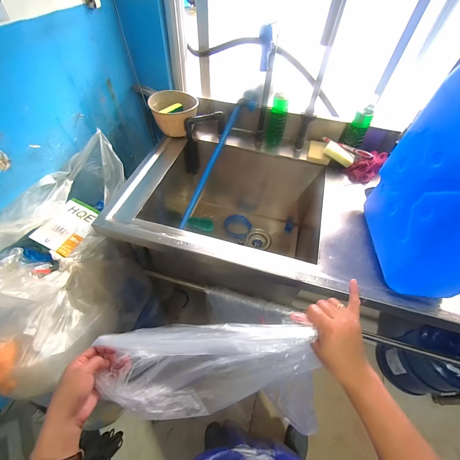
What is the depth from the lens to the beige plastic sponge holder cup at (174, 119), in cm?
89.3
